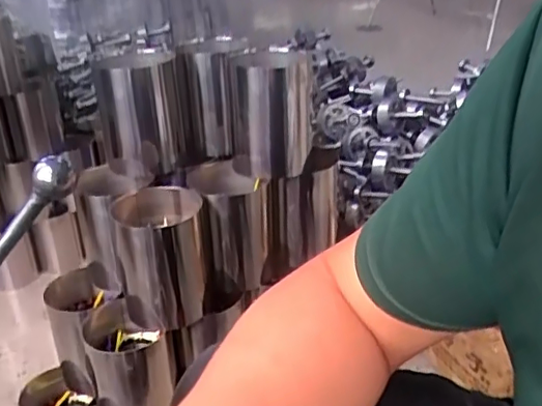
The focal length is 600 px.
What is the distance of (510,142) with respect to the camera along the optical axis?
27.9 centimetres

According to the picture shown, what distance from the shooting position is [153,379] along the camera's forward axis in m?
0.846

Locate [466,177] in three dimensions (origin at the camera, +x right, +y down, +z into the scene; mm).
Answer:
(102, -13, 309)

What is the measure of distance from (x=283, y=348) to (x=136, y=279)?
78.2 cm

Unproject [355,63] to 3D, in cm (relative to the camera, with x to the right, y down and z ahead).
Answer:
(23.7, -38.9, 166.4)

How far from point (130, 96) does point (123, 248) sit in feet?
0.877

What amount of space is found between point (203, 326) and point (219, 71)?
38.8 cm

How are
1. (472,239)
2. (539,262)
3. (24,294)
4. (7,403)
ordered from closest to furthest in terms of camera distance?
(539,262), (472,239), (7,403), (24,294)

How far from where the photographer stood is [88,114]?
1.802 meters

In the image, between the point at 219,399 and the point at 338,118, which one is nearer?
the point at 219,399

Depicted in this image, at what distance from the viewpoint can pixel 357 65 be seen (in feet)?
5.348

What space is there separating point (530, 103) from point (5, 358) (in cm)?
126.2

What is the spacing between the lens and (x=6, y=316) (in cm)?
136.4

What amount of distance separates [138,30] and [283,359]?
6.325 ft

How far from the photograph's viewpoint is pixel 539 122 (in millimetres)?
260

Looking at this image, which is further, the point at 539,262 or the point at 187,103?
the point at 187,103

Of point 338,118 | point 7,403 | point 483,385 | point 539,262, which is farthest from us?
point 338,118

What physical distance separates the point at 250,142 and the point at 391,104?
472 millimetres

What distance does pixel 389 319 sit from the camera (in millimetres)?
403

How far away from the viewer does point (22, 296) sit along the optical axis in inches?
56.11

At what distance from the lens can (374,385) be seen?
0.417 m

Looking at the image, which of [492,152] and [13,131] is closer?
[492,152]

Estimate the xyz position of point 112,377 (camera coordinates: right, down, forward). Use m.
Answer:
(-0.229, 0.252, 0.861)
